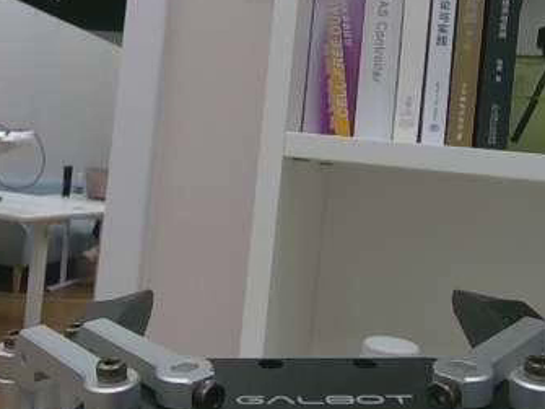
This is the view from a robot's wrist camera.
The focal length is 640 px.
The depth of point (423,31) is 0.493 m.
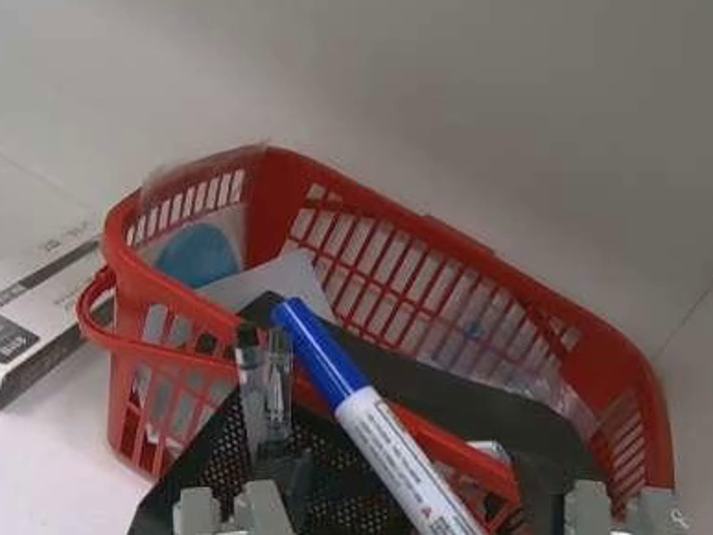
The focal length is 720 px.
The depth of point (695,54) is 0.344 m.
